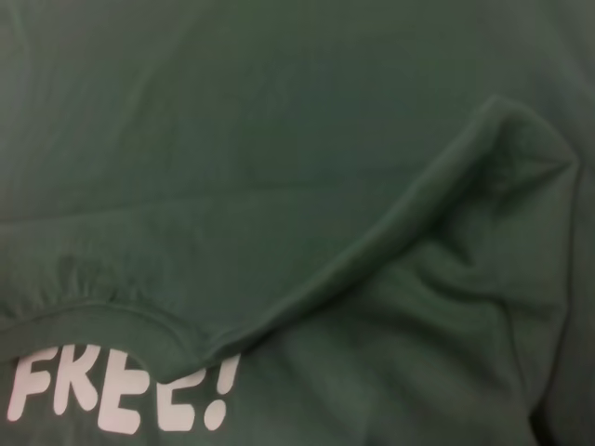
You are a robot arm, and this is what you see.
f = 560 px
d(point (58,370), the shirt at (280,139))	191 mm.
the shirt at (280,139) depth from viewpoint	313 mm.
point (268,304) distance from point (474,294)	102 mm.
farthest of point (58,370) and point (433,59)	Point (58,370).
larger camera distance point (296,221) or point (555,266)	Point (296,221).
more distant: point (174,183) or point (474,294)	Point (174,183).
